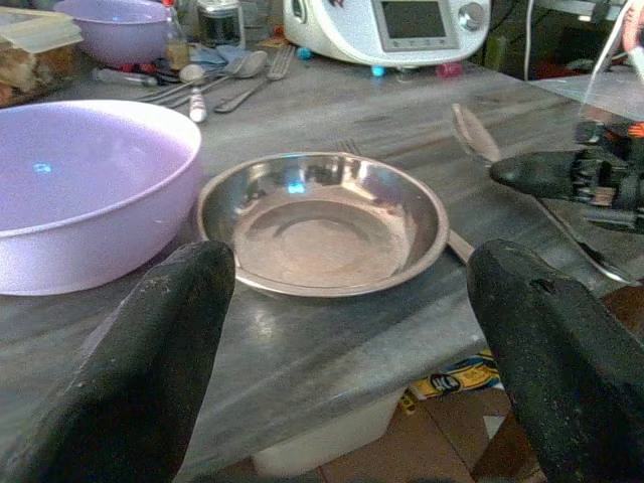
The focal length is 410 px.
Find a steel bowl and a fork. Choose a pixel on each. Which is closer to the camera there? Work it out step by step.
Steel bowl: at (316, 223), depth ≈ 26.3 cm
Fork: at (283, 59), depth ≈ 57.8 cm
Compare the depths: 26.3 < 57.8
Answer: steel bowl
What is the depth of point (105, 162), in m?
0.249
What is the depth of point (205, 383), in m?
0.083
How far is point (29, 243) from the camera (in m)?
0.148
